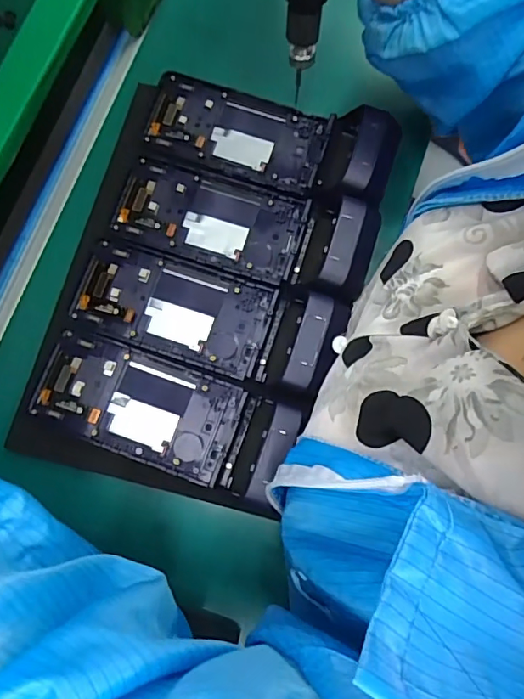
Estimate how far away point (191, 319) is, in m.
0.379
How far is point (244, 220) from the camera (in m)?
0.399
